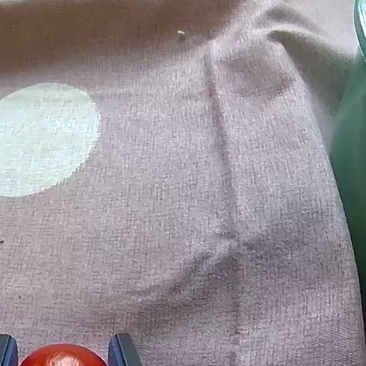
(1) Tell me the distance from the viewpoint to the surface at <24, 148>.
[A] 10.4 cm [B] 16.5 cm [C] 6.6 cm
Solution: B
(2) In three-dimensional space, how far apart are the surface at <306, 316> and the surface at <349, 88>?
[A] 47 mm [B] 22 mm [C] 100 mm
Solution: C
